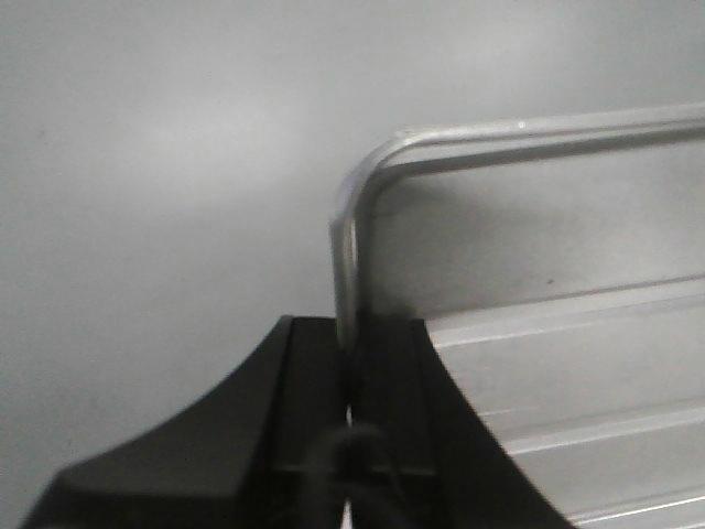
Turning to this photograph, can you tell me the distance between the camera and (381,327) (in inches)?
4.42

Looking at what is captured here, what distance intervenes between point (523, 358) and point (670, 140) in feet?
0.252

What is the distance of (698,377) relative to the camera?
0.584 ft

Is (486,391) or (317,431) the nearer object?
(317,431)

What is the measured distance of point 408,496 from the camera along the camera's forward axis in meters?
0.072

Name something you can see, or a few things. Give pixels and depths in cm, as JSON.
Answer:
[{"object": "silver tray", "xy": [550, 375], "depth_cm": 17.1}]

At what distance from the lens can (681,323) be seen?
170mm

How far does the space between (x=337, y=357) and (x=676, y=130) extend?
0.139 metres

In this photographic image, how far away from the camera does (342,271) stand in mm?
137

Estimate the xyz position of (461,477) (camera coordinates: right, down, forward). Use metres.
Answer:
(0.015, 0.030, 0.070)

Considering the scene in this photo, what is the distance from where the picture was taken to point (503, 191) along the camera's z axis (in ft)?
0.491

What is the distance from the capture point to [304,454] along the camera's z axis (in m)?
0.078

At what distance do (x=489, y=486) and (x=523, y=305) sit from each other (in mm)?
100

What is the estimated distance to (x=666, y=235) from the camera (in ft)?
0.525

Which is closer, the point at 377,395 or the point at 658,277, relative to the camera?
the point at 377,395

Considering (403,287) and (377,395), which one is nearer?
(377,395)

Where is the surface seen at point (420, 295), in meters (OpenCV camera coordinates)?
(0.022, 0.015, 0.150)
